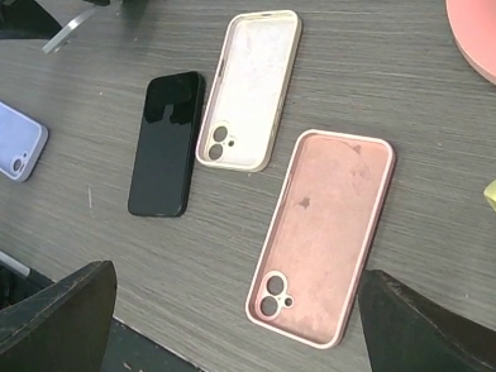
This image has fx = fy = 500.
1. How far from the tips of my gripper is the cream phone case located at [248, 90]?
34.1 cm.
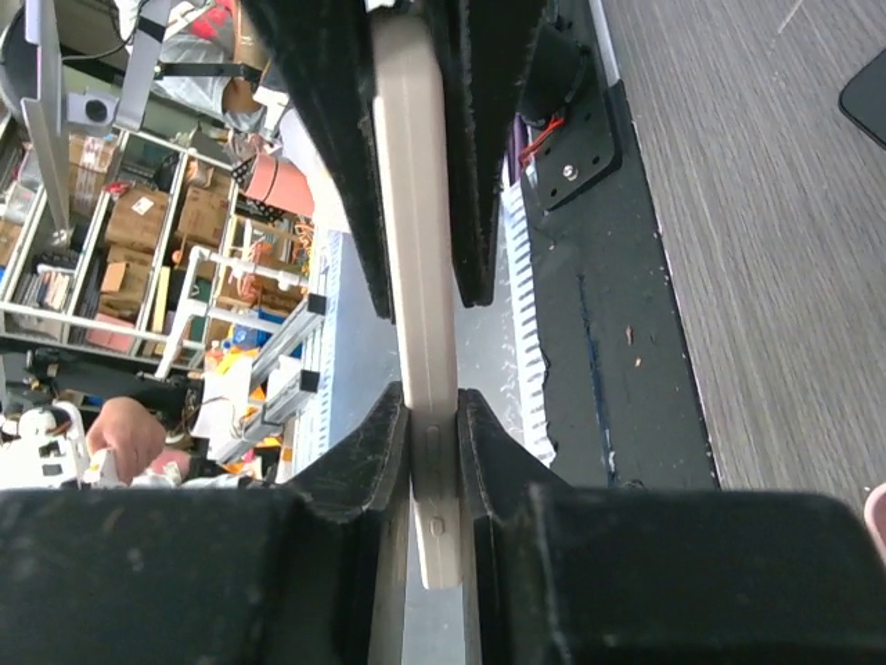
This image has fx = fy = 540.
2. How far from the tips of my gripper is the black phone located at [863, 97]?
23.7 cm.
